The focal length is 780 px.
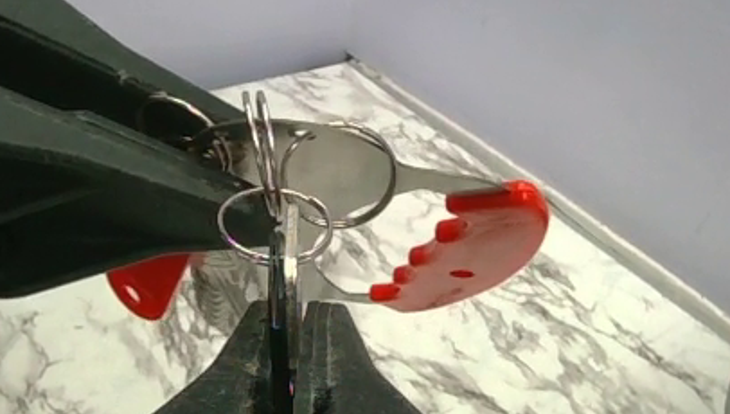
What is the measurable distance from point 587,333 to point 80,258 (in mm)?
551

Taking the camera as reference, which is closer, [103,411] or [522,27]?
[103,411]

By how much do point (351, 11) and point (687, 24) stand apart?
464mm

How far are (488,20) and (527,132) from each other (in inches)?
4.93

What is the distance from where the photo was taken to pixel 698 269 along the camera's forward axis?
722 millimetres

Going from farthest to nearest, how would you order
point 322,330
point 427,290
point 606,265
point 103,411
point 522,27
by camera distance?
1. point 522,27
2. point 606,265
3. point 103,411
4. point 427,290
5. point 322,330

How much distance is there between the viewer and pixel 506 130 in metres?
0.862

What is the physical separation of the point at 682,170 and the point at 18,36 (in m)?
0.656

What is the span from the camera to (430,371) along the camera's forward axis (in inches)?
23.28

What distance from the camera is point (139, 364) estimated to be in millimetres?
551

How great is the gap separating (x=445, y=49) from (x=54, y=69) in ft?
2.543

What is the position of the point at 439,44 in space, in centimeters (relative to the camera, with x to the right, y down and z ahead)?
(8.5, -18.7, 90.5)

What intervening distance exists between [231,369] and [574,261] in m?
0.662

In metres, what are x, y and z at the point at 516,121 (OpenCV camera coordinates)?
(0.162, -0.091, 0.846)

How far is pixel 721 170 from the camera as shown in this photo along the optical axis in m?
0.674

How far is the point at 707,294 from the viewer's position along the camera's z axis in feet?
2.366

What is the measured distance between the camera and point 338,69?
971mm

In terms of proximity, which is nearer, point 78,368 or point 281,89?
point 78,368

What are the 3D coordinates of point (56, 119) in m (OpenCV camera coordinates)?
(-0.058, -0.017, 0.145)

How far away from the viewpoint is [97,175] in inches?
5.81

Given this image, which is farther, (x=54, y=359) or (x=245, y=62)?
(x=245, y=62)

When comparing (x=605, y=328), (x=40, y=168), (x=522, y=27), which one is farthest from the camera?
(x=522, y=27)

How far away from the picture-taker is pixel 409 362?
1.958 feet
